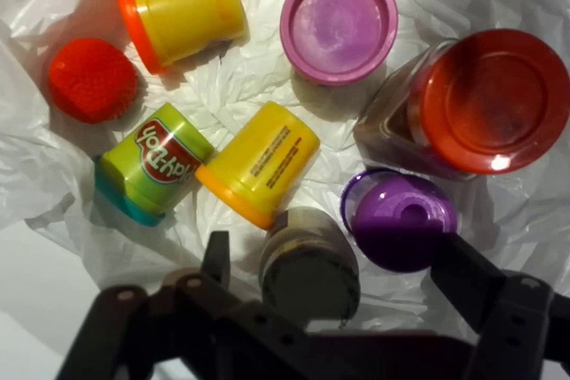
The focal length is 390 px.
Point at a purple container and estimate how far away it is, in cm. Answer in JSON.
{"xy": [339, 33], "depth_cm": 17.3}
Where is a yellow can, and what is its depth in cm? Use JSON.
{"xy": [249, 176], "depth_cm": 19.1}
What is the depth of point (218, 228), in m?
0.242
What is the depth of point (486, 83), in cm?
11.7
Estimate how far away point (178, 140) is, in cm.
19.9
